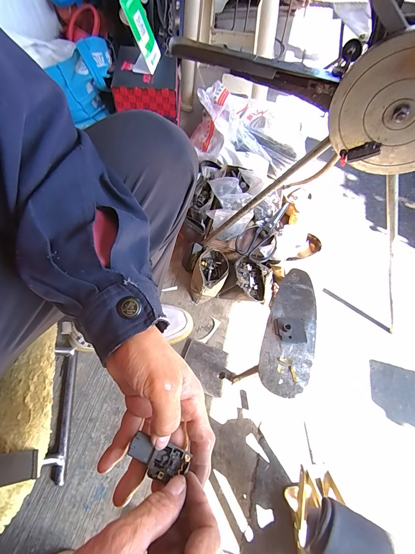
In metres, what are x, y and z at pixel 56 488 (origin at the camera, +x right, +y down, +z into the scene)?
(-0.270, 0.378, 0.501)

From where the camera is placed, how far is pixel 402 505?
49.9cm

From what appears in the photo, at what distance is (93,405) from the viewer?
564mm

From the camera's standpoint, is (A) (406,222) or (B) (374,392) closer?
(B) (374,392)

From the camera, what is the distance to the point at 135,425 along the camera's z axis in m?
0.264

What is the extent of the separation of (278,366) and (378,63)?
349mm

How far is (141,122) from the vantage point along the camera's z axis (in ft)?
1.028

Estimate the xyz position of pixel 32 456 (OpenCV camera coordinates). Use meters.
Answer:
(-0.214, 0.219, 0.343)

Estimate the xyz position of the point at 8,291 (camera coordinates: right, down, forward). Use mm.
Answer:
(-215, 16, 303)

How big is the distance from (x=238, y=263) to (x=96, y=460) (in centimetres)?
47.8

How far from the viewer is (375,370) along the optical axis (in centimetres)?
60.3

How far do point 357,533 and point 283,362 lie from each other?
8.98 inches

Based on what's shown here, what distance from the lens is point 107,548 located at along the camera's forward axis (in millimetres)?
166

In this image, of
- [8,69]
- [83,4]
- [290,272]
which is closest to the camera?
[8,69]

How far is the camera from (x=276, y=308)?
0.309 m

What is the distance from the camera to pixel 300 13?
1.295 m

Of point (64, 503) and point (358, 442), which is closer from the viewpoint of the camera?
point (64, 503)

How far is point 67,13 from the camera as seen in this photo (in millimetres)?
800

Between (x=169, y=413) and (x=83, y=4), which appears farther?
(x=83, y=4)

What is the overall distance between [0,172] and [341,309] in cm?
67.4

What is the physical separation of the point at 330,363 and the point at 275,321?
0.398 m

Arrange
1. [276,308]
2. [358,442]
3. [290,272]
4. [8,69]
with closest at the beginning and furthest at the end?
[8,69] → [276,308] → [290,272] → [358,442]

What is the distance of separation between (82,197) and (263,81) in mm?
317
